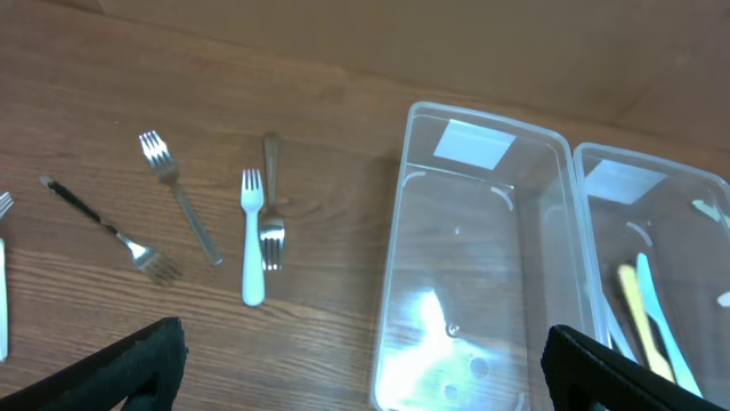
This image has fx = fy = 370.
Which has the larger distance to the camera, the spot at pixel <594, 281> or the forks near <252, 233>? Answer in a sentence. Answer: Between the spot at pixel <594, 281> and the forks near <252, 233>, the greater distance from the camera belongs to the forks near <252, 233>.
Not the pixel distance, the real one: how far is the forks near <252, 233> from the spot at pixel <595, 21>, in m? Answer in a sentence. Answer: The spot at pixel <595, 21> lies at a distance from the forks near <252, 233> of about 0.495 meters.
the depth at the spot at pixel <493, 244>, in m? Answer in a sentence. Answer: The camera sees the spot at pixel <493, 244> at a depth of 0.449 meters.
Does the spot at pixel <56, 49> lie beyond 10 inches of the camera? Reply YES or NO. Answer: YES.
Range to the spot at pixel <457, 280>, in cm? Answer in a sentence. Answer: From the lens, the spot at pixel <457, 280> is about 41.7 centimeters away.
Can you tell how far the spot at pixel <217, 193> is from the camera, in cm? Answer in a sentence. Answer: The spot at pixel <217, 193> is at a depth of 42.7 centimeters.
